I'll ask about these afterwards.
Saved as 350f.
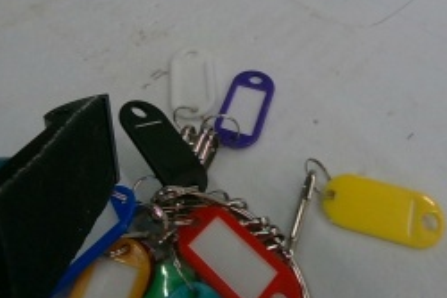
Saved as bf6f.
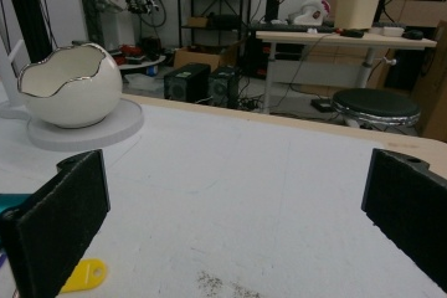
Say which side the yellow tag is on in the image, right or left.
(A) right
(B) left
B
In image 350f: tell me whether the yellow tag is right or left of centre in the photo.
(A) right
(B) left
A
